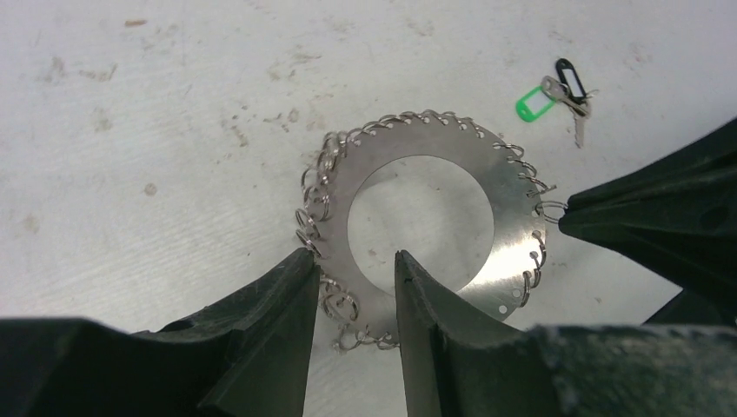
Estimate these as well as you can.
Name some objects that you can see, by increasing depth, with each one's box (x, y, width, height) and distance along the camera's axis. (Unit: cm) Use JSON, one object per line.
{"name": "metal plate with rings", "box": [301, 116, 245, 226], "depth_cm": 20.2}
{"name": "green key tag", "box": [515, 86, 40, 36], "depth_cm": 33.0}
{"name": "silver key", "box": [541, 76, 47, 40], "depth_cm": 34.2}
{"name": "silver key", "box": [569, 102, 22, 47], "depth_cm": 34.5}
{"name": "black key tag", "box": [555, 58, 32, 46], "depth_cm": 35.2}

